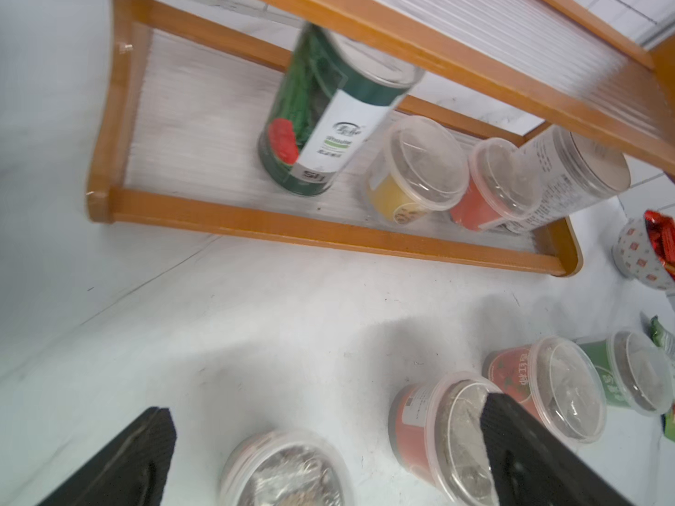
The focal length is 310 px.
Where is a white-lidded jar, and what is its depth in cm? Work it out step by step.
Position in the image: (585, 174)
Endpoints: (541, 134), (574, 212)
Size in pixels = √((574 - 541)² + (212 - 134)²) = 85 px
Physical size ≈ 7.8 cm
Depth = focal length · physical size / size in pixels = 310 · 7.8 / 85 = 28.4 cm
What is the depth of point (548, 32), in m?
0.220
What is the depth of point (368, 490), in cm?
22.4
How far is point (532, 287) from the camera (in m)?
0.379
